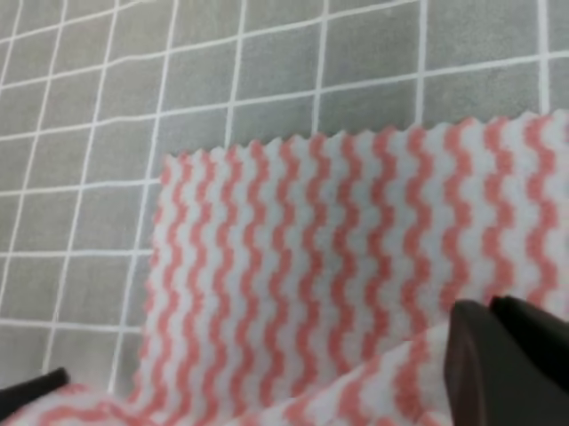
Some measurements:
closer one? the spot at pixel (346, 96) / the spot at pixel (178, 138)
Pretty sure it's the spot at pixel (346, 96).
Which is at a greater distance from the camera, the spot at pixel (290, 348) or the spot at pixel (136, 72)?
The spot at pixel (136, 72), I'd say.
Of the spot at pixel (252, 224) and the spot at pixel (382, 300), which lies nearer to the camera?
The spot at pixel (382, 300) is the nearer one.
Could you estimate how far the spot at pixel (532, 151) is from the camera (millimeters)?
203 mm or so.
